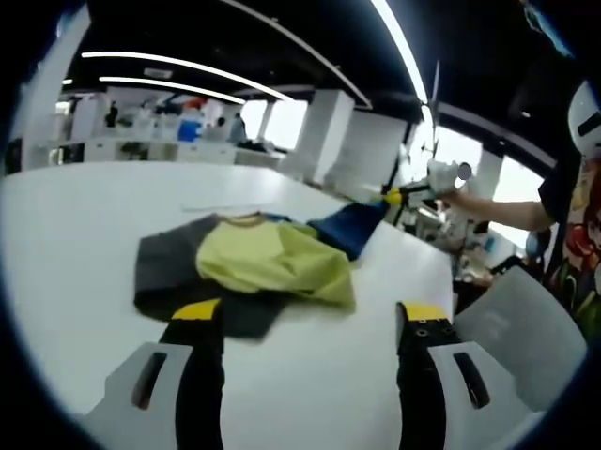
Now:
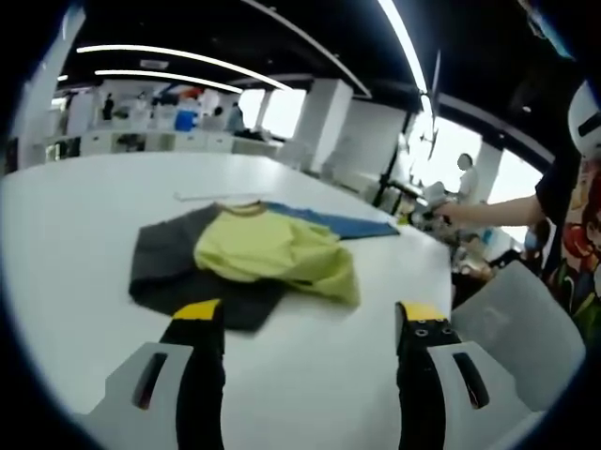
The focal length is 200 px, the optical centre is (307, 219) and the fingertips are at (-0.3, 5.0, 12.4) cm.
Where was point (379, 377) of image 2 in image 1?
[381, 383]
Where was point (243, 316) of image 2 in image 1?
[245, 323]
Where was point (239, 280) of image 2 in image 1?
[242, 291]
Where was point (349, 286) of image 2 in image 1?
[350, 291]
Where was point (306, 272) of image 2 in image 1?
[307, 281]
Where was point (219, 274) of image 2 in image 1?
[221, 284]
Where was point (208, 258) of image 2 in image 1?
[210, 268]
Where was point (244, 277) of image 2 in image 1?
[246, 287]
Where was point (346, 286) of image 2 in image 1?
[347, 291]
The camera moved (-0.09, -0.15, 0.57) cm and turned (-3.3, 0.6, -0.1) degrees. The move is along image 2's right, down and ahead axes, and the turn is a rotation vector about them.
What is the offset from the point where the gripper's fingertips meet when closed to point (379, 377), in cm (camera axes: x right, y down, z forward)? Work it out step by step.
Same point in image 1: (381, 383)
Lens distortion: too large to triangulate
Depth ≈ 15.9 cm
Right of the camera ≈ 8.0 cm
Down from the camera ≈ 17.5 cm
From the fingertips = (right, down, depth) − fingertips = (8.0, 17.5, 15.9) − (-0.3, 5.0, 12.4) = (8.3, 12.5, 3.5) cm
Between the fingers? no
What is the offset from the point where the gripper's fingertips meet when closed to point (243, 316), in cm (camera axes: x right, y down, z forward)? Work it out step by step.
Same point in image 1: (245, 323)
Lens distortion: too large to triangulate
Depth ≈ 19.4 cm
Right of the camera ≈ -7.1 cm
Down from the camera ≈ 10.7 cm
From the fingertips = (right, down, depth) − fingertips = (-7.1, 10.7, 19.4) − (-0.3, 5.0, 12.4) = (-6.8, 5.7, 7.0) cm
Between the fingers? no
